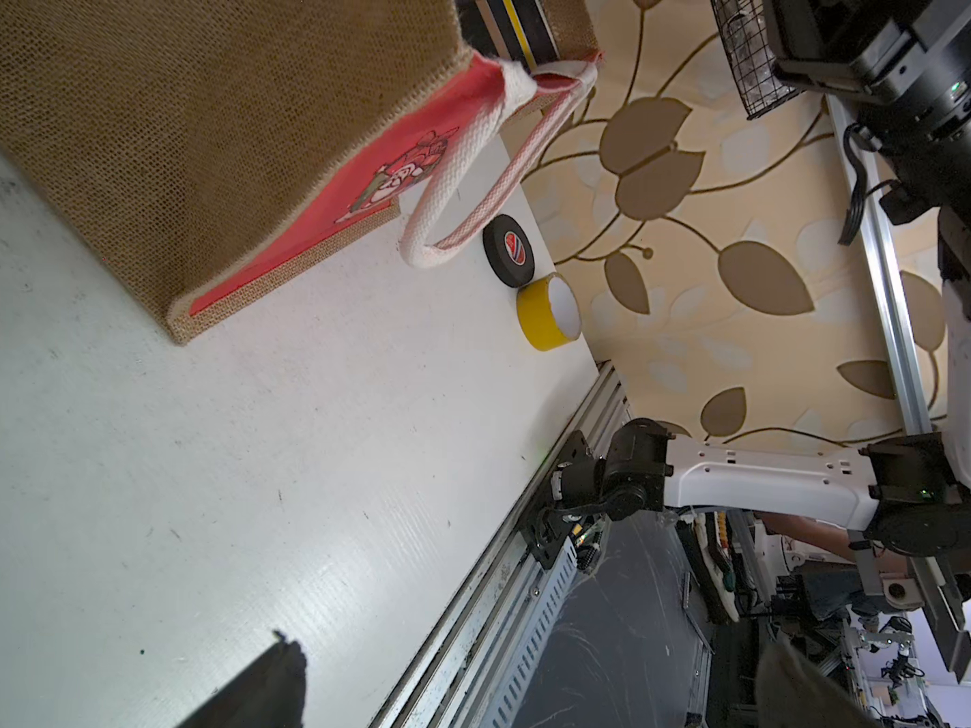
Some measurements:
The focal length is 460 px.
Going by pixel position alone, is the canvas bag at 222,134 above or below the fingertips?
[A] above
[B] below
[A] above
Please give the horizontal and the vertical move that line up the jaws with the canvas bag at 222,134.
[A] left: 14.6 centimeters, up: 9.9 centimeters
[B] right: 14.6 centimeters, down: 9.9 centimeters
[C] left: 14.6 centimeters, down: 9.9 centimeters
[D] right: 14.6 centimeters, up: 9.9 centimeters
[A] left: 14.6 centimeters, up: 9.9 centimeters
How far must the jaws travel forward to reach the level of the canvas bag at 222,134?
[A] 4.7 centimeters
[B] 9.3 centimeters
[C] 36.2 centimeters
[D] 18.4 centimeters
[D] 18.4 centimeters
